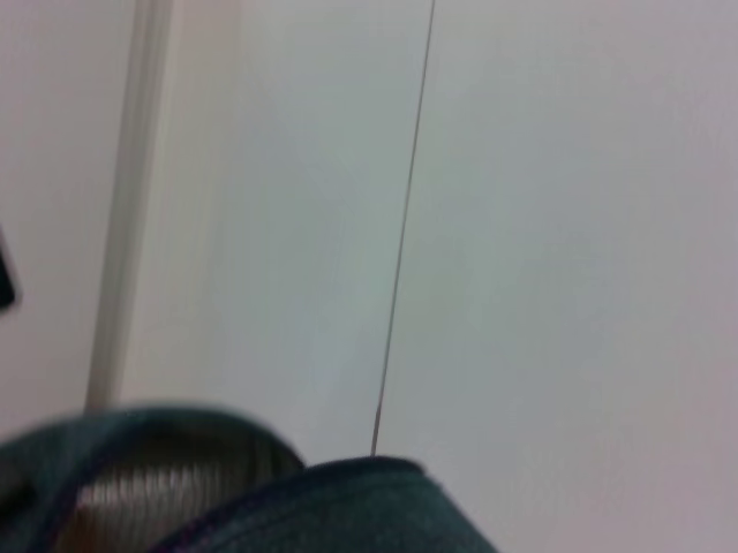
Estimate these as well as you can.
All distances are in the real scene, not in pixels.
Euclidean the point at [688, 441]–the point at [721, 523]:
0.038 m.
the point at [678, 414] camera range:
0.337 m.
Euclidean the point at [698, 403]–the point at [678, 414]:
0.011 m.
